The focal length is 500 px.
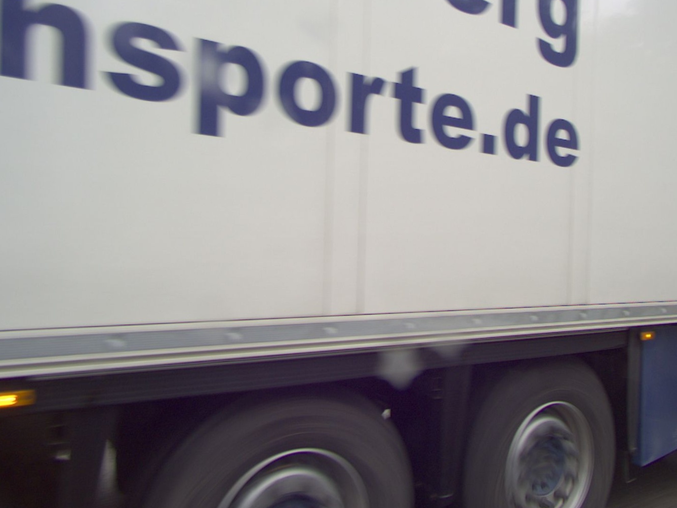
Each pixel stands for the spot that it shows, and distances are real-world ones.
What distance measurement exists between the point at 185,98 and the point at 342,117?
53cm

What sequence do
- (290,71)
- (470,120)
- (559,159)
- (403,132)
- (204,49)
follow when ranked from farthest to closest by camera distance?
(559,159)
(470,120)
(403,132)
(290,71)
(204,49)

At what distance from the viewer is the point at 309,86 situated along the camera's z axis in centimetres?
157

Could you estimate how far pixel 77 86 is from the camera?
4.32 ft

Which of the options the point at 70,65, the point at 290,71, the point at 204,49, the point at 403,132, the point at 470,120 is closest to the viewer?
the point at 70,65

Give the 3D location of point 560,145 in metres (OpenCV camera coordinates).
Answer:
(0.99, -0.47, 2.18)

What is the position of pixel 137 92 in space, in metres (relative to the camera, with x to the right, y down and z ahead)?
(-0.53, -0.41, 1.34)

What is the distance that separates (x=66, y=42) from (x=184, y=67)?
0.35 m

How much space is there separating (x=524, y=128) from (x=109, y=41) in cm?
157

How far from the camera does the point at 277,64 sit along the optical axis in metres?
1.46

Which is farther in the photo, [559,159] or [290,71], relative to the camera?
[559,159]

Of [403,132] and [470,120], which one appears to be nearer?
[403,132]

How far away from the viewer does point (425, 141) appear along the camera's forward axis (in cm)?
185

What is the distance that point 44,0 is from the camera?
1210 mm

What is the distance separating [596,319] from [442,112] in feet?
3.93

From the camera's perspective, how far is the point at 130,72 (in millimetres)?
1297

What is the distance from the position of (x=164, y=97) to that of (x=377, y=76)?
75 cm

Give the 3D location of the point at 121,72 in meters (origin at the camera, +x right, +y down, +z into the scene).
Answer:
(-0.55, -0.45, 1.30)

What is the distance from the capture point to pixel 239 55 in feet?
4.47

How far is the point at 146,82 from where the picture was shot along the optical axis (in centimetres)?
138

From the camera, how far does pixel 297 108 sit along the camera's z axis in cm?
148

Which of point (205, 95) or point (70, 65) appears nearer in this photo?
point (70, 65)

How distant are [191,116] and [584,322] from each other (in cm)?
193
